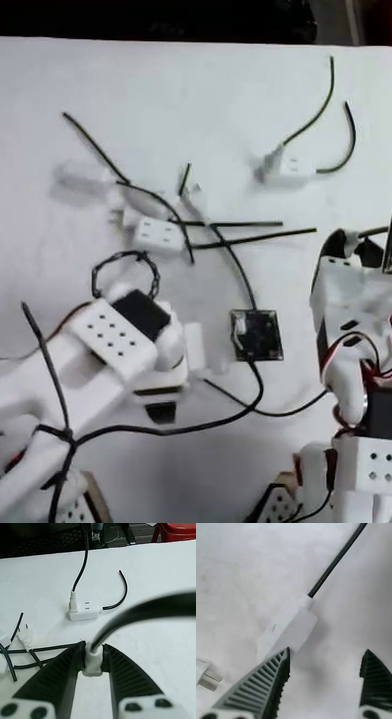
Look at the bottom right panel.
Query: What is the true 3D distance from point (341, 543) to point (354, 693)?
Result: around 126 mm
Query: Camera-wise, point (298, 663) or point (348, 566), which is closer?
Result: point (348, 566)
Query: Pick the nearer of point (271, 713) and point (354, 693).
Result: point (271, 713)
Query: Estimate depth: point (341, 543).
Result: around 121 mm
